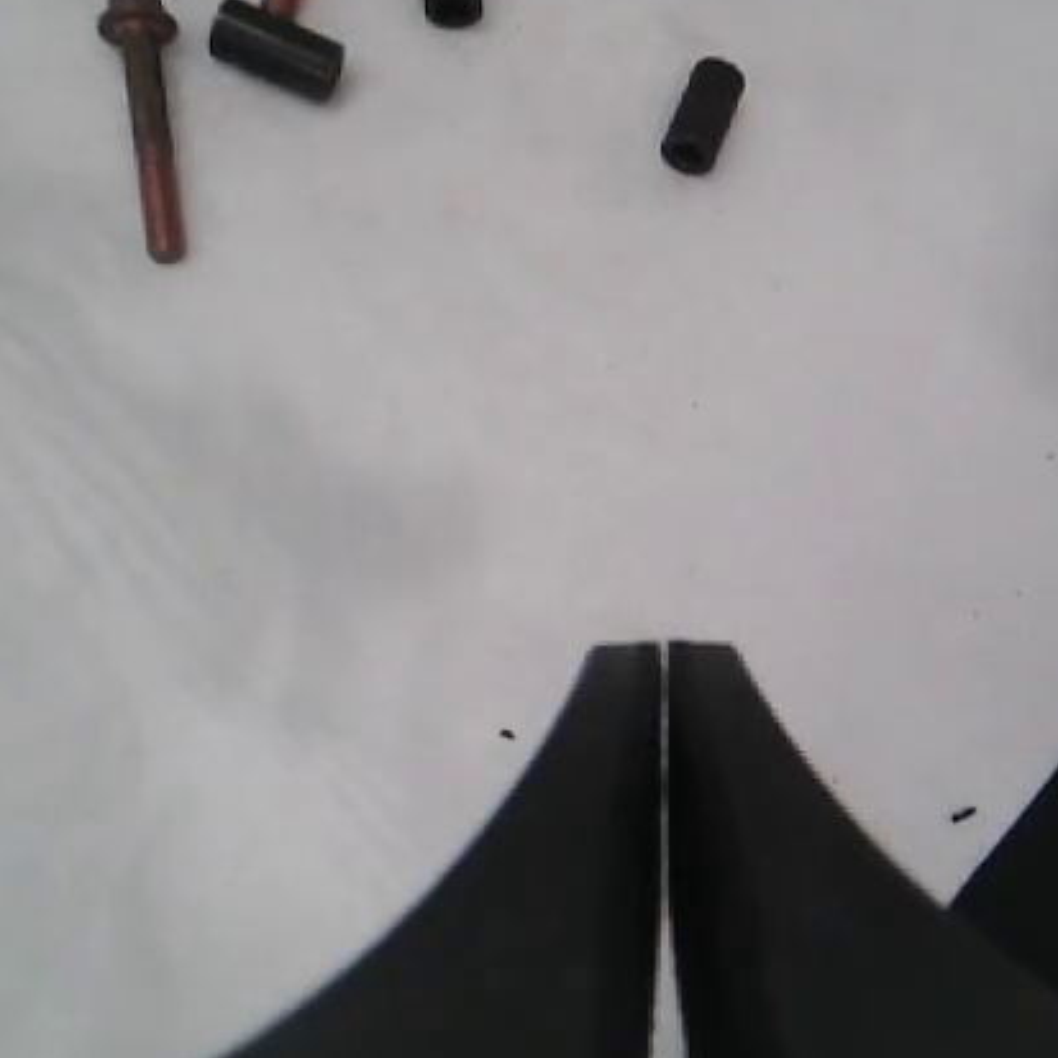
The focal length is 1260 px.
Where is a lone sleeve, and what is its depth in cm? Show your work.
Pixel: (703, 119)
Edge pixels: (679, 172), (727, 62)
Span in pixels = √((727 - 679)² + (172 - 62)²) = 120 px
Actual span ≈ 3.8 cm
Depth = focal length · actual span / span in pixels = 1260 · 3.8 / 120 = 39.9 cm
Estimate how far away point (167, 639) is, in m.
0.31
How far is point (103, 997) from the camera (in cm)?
28.3
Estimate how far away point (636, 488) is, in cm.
36.3
